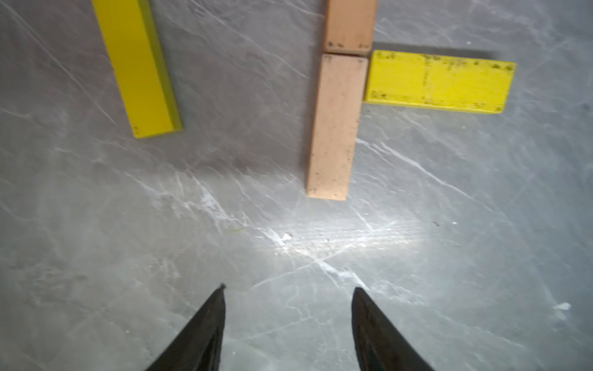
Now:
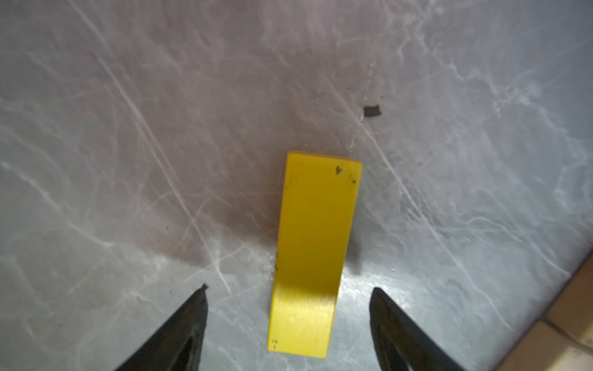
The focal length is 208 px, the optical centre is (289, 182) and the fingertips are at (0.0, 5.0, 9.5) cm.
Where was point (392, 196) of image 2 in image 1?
[181, 3]
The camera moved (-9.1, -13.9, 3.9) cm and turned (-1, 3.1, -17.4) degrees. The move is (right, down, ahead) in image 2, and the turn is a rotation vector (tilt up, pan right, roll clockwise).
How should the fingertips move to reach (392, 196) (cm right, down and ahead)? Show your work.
In image 1: (181, 3)
Lens distortion: small
Without the rotation = (181, 3) rotated by (1, -3.1, 17.4) degrees = (227, -35)
Shift in y = -35 - 196 = -231 px
Pixels from centre = -35 - 182 = -217 px
Depth = (focal length × move down - pixels from centre × move ahead) / shift = (208 × (-13.9) - (-217) × 3.9) / (-231) = (-2891.2 - (-846.3)) / (-231) = -2044.9 / (-231) = 8.9 cm
Right of the camera = (x - centre x) × depth / focal length = (392 - 289) × 8.9 / 208 = 4.4 cm
Down from the camera = (y - centre y) × depth / focal length = (196 - 182) × 8.9 / 208 = 0.6 cm
Offset = (right, down, depth) - fingertips = (4.4, 0.6, 8.9) - (0.0, 5.0, 9.5) = (4.4, -4.4, -0.6) cm
Between the fingers? no
